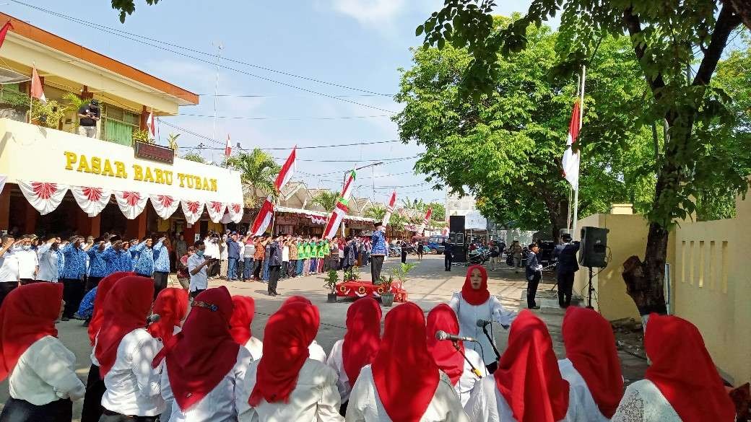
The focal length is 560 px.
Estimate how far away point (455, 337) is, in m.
3.270
